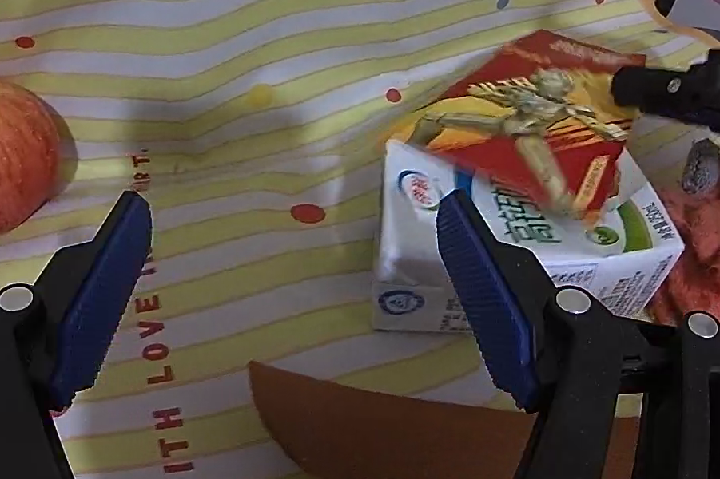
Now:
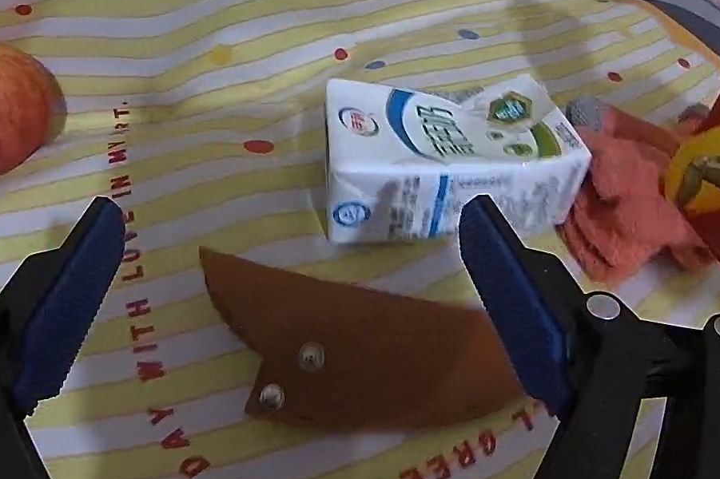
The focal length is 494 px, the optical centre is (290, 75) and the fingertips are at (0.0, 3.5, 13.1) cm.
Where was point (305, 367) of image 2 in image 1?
out of view
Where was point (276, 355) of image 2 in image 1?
out of view
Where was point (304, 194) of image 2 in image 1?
[363, 278]
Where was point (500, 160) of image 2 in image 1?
[582, 248]
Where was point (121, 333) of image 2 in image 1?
[147, 447]
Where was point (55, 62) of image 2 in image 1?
[64, 102]
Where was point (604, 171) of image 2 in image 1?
[703, 231]
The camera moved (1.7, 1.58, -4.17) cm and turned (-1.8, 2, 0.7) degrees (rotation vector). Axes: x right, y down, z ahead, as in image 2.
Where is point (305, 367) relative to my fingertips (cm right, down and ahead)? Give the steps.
Match in image 1: out of view, so can't triangulate
Estimated depth ≈ 13.6 cm
Right of the camera ≈ 0.5 cm
Down from the camera ≈ 9.2 cm
From the fingertips = (right, down, depth) - fingertips = (0.5, 9.2, 13.6) - (0.0, 3.5, 13.1) = (0.5, 5.7, 0.5) cm
Between the fingers? no
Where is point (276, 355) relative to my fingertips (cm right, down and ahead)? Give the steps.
Match in image 1: out of view, so can't triangulate
Estimated depth ≈ 13.8 cm
Right of the camera ≈ -0.5 cm
Down from the camera ≈ 8.9 cm
From the fingertips = (right, down, depth) - fingertips = (-0.5, 8.9, 13.8) - (0.0, 3.5, 13.1) = (-0.5, 5.4, 0.7) cm
Between the fingers? no
